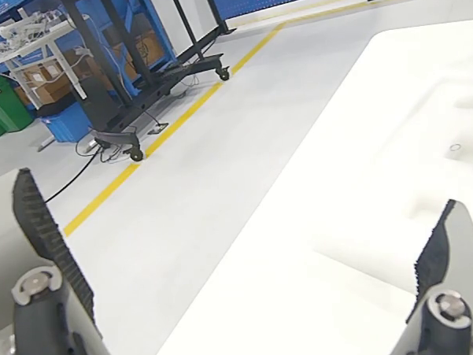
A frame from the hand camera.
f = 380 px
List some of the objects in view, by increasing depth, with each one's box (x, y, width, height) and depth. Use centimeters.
blue plastic bin: [42, 103, 49, 39]; 279.3 cm
cardboard box: [20, 59, 47, 29]; 280.1 cm
cardboard box: [34, 76, 38, 29]; 280.4 cm

